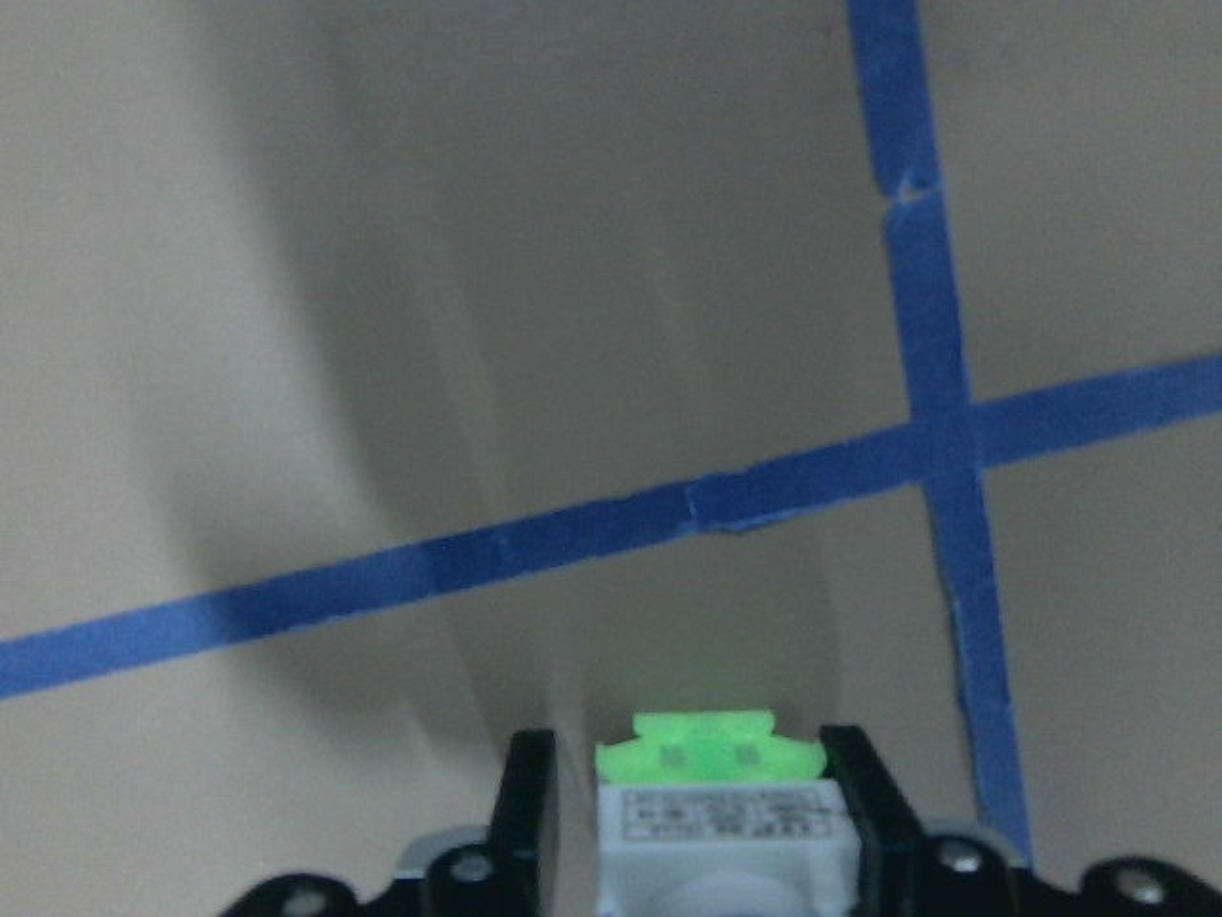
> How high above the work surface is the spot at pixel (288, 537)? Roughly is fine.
roughly 0 inches
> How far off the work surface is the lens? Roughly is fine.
roughly 5 inches
